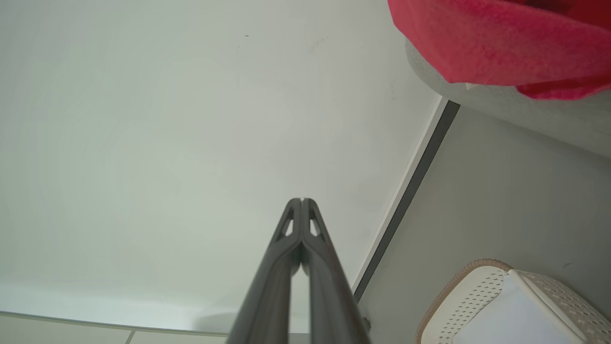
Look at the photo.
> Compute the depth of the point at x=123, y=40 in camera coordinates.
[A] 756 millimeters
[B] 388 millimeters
B
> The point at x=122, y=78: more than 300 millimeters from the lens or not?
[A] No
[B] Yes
B
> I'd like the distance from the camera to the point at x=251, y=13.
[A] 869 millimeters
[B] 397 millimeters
B
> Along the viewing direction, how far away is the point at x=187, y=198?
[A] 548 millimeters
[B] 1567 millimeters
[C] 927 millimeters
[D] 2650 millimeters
A
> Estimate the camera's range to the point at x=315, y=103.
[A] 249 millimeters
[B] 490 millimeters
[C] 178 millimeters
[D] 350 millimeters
B
